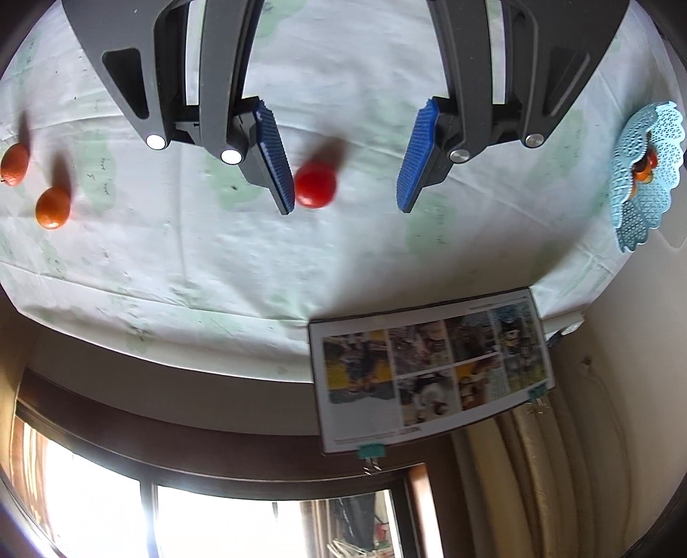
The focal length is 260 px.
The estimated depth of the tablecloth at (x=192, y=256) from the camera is 19.2 cm.
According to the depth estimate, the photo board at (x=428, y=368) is 25.5 cm from the camera.
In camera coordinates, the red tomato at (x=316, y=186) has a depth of 14.7 cm.
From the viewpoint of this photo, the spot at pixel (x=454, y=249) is 22.8 cm away.
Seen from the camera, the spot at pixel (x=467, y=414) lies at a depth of 23.1 cm.
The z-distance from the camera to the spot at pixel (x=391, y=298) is 26.8 cm.
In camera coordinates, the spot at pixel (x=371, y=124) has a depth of 14.1 cm.
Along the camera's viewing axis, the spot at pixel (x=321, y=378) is 25.3 cm out.
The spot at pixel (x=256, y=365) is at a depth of 30.8 cm.
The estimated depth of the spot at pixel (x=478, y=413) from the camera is 23.1 cm.
